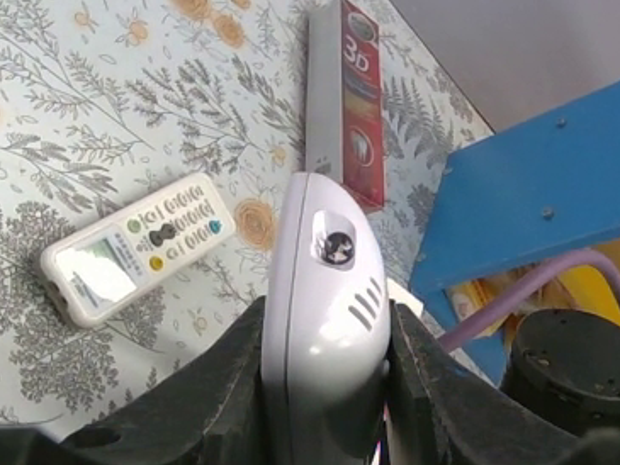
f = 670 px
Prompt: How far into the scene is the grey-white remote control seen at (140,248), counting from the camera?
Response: Around 15 inches.

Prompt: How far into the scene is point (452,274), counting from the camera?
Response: Around 22 inches.

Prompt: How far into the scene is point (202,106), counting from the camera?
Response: Around 19 inches.

